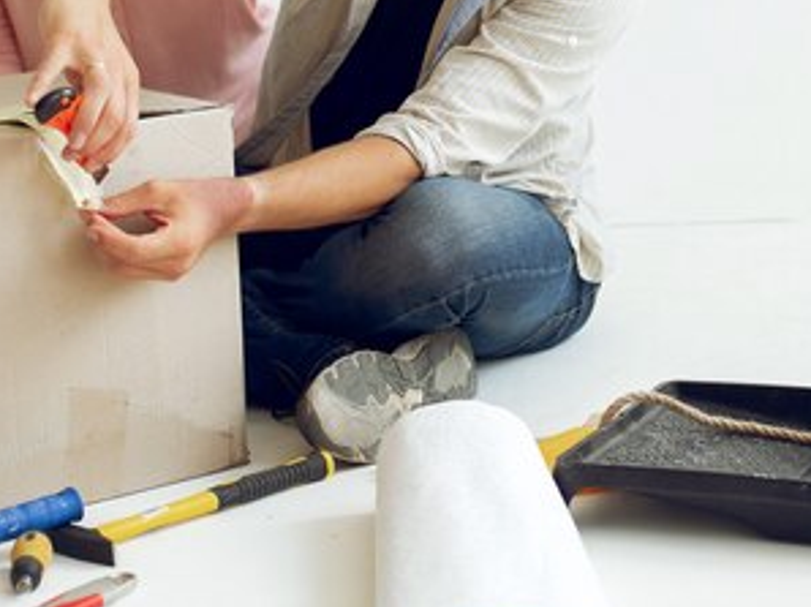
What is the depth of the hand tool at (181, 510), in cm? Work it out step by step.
Opposite edges: (55, 553), (342, 466)
Actual size across the line of sight ≈ 28.0 cm
Size in the image = √((342 − 55)² + (553 − 466)²) = 300 px
Focal length ≈ 1960 px
Distance = focal length × actual size / size in the image = 1960 × 28.0 / 300 = 182.9 cm
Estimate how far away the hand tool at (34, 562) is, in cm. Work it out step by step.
Opposite edges: (31, 532), (31, 592)
Actual size across the line of sight ≈ 5.2 cm
Size in the image = 592 − 532 = 60 px
Distance = focal length × actual size / size in the image = 1960 × 5.2 / 60 = 169.9 cm
